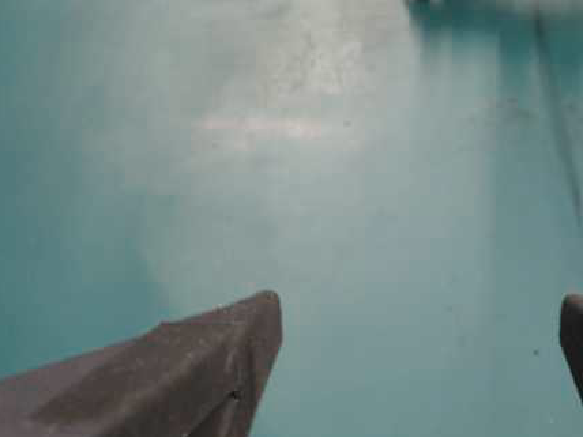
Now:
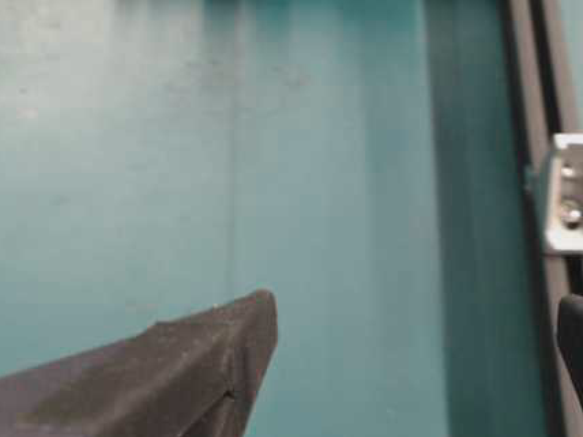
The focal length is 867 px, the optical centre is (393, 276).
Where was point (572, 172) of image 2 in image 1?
out of view
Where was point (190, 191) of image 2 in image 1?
[496, 210]
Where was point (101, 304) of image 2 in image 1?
[421, 305]
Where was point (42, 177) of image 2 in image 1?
[365, 195]
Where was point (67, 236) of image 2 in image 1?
[388, 245]
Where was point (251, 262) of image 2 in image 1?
[557, 275]
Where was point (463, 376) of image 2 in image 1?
out of view
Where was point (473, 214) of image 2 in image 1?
out of view
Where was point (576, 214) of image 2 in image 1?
out of view
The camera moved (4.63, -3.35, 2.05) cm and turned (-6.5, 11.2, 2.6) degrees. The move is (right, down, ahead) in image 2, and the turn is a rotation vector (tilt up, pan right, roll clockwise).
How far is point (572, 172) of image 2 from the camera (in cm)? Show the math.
In image 1: out of view, so can't triangulate
Depth ≈ 28.0 cm
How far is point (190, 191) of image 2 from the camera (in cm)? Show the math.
In image 1: (496, 210)
Lens distortion: small
Without the rotation = (496, 210) rotated by (6.5, -11.2, -2.6) degrees = (321, 109)
Disparity in x = 321 - 190 = 131 px
Pixels from centre = 321 - 393 = -72 px
Depth = (focal length × move right - pixels from centre × move ahead) / disparity = (867 × 4.63 - (-72) × 2.05) / 131 = (4014.21 - (-147.6)) / 131 = 4161.81 / 131 = 31.8 cm
